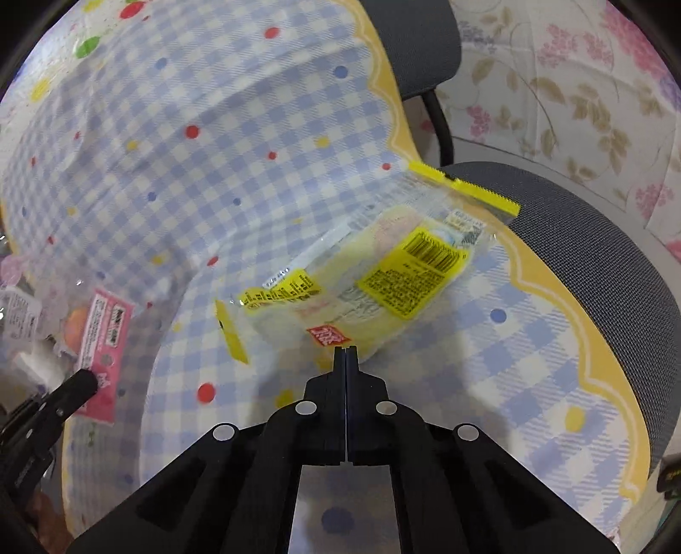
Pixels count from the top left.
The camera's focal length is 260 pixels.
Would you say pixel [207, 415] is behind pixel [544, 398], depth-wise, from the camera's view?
yes
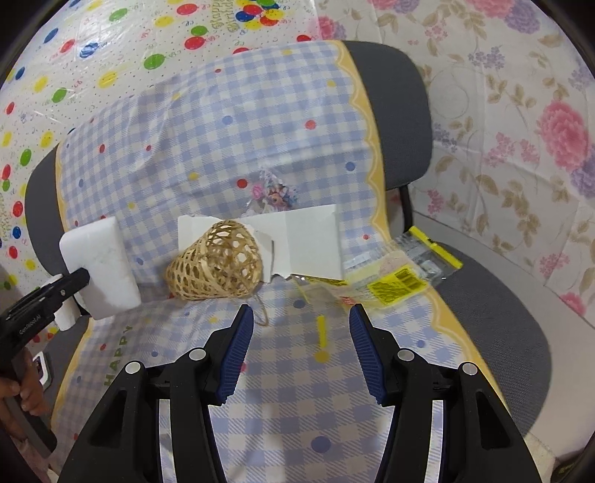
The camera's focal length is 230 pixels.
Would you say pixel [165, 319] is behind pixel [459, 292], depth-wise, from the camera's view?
yes
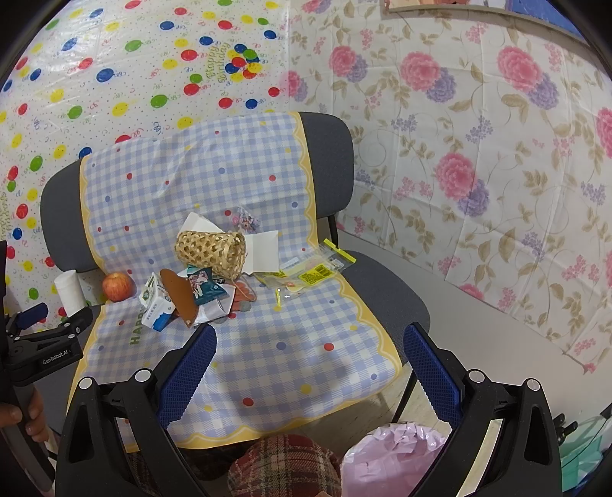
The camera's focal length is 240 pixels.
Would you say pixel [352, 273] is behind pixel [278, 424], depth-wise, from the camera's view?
yes
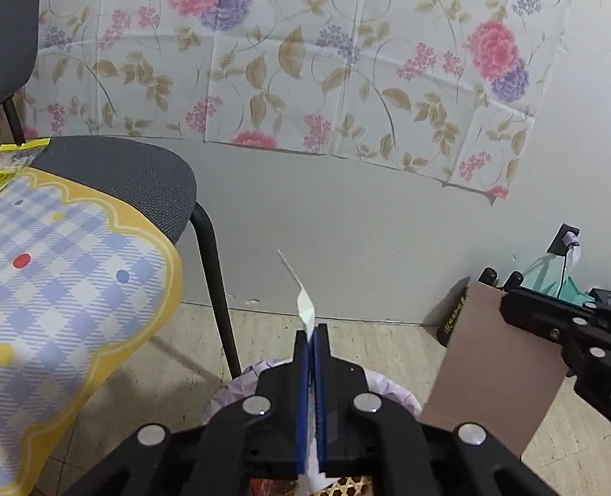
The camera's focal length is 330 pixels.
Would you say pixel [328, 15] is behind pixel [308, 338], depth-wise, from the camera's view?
yes
